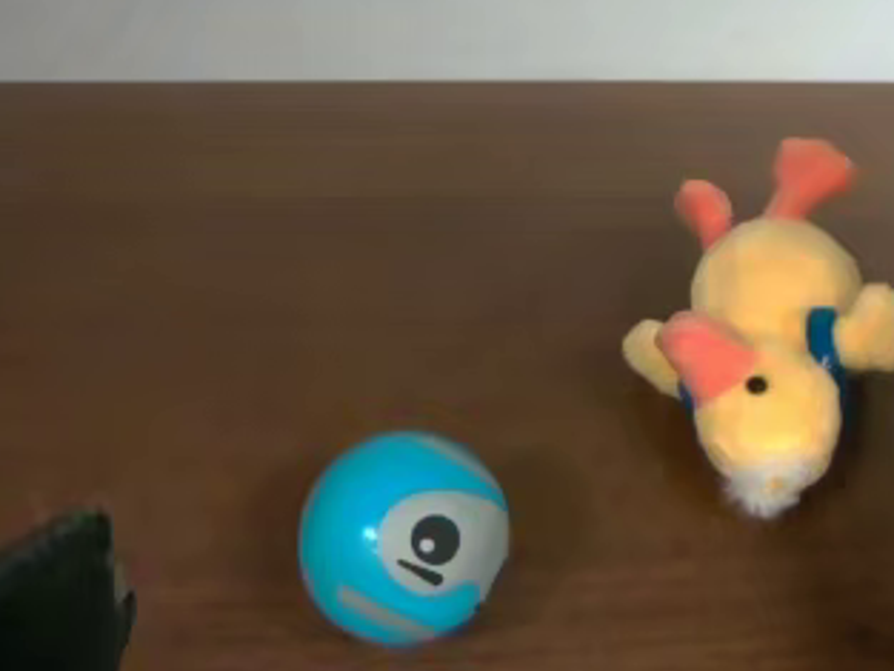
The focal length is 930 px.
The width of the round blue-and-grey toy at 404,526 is 5.6 centimetres.
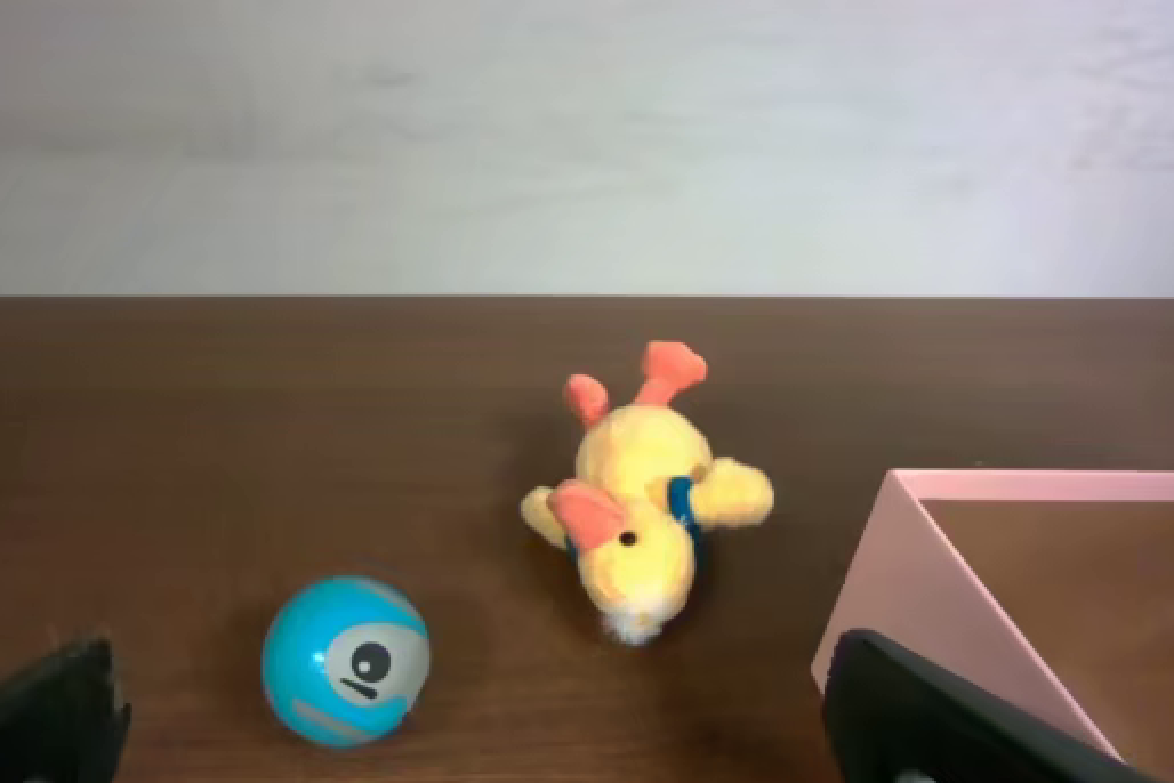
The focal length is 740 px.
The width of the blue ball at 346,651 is 5.5 centimetres.
